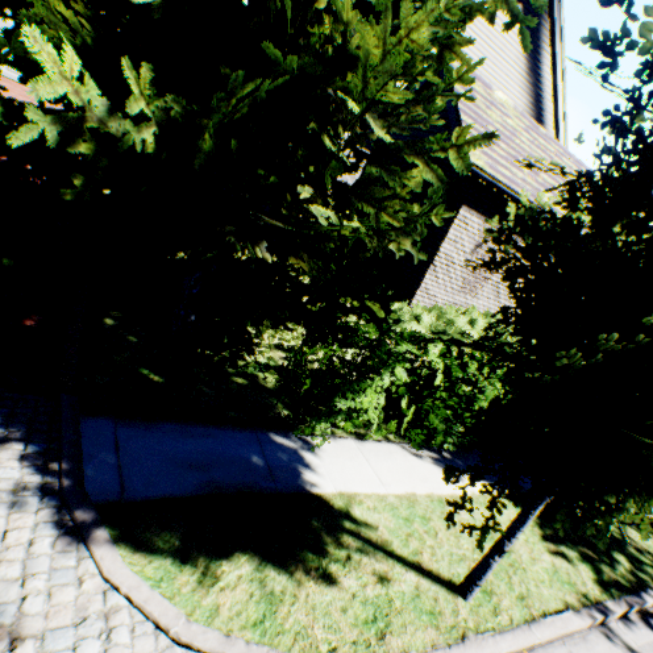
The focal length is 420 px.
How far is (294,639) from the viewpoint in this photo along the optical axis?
128 inches

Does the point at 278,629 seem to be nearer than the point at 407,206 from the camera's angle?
Yes

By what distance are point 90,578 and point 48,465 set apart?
129 cm

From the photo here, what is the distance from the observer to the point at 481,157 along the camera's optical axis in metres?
9.60

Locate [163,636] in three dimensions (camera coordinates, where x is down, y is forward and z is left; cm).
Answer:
(230, 297, 120)

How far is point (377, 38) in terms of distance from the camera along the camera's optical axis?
3.69 m

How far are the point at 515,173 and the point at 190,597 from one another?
35.7 ft

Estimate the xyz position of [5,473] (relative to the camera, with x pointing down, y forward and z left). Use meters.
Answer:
(1.30, 3.67, 2.81)

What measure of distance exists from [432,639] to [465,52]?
1838 centimetres

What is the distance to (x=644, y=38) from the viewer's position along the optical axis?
3.25 meters

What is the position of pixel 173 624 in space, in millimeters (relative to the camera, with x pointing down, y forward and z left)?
(2235, 3000, 1142)

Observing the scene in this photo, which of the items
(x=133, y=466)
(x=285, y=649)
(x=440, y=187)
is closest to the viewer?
(x=285, y=649)

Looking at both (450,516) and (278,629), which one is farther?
(450,516)

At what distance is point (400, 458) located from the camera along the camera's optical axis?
6.57 m

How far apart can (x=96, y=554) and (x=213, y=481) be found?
1382mm

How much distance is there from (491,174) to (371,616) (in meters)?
9.03

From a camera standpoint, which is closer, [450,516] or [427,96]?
[450,516]

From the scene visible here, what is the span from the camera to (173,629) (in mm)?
2969

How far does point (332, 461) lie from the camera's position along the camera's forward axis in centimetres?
574

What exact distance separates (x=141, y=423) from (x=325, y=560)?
8.55 feet

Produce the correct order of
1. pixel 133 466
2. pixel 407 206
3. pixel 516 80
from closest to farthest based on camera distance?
1. pixel 133 466
2. pixel 407 206
3. pixel 516 80

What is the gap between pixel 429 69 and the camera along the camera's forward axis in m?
6.44

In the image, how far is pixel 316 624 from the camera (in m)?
3.43
